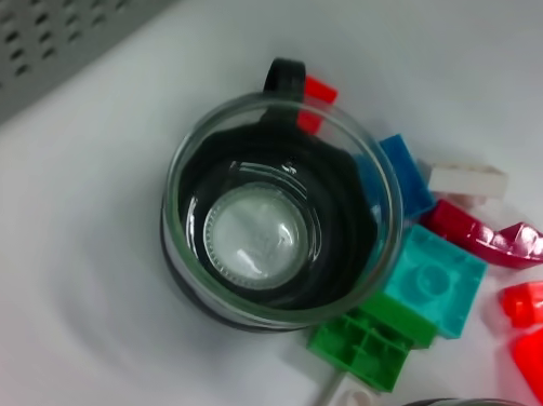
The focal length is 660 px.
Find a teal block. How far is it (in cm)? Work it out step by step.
Pixel: (435, 280)
Opposite edges: (417, 312), (454, 245)
Apparent size = √((454 - 417)² + (312 - 245)²) = 77 px
Physical size ≈ 2.9 cm
Depth = focal length × physical size / apparent size = 660 × 2.9 / 77 = 24.9 cm
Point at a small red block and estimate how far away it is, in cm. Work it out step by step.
Pixel: (529, 305)
Opposite edges: (523, 283), (532, 325)
Apparent size = √((532 - 523)² + (325 - 283)²) = 43 px
Physical size ≈ 1.6 cm
Depth = focal length × physical size / apparent size = 660 × 1.6 / 43 = 24.6 cm
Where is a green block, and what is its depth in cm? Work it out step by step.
Pixel: (365, 348)
Opposite edges: (348, 370), (376, 320)
Apparent size = √((376 - 348)² + (370 - 320)²) = 57 px
Physical size ≈ 2.1 cm
Depth = focal length × physical size / apparent size = 660 × 2.1 / 57 = 24.3 cm
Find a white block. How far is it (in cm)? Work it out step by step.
Pixel: (447, 177)
Opposite edges: (424, 175), (507, 183)
Apparent size = √((507 - 424)² + (183 - 175)²) = 83 px
Physical size ≈ 3.2 cm
Depth = focal length × physical size / apparent size = 660 × 3.2 / 83 = 25.4 cm
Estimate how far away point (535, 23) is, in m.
0.30
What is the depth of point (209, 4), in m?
0.27
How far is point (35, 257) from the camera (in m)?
0.23
